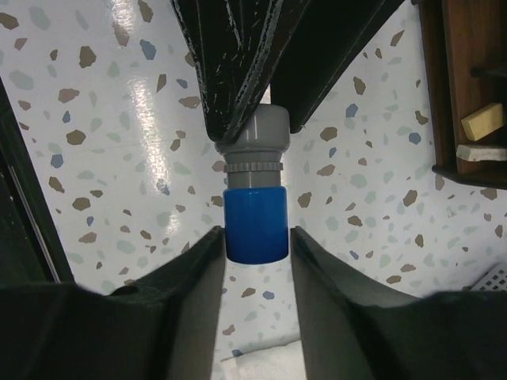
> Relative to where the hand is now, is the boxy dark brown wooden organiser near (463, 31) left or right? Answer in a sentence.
To line up with the boxy dark brown wooden organiser near (463, 31), the gripper must shift right.
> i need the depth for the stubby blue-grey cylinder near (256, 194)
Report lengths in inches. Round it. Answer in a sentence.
The stubby blue-grey cylinder near (256, 194) appears at a camera distance of 5 in.
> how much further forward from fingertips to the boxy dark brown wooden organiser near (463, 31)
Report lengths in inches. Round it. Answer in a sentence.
The forward distance from the fingertips along the tool axis to the boxy dark brown wooden organiser near (463, 31) is 8 in.
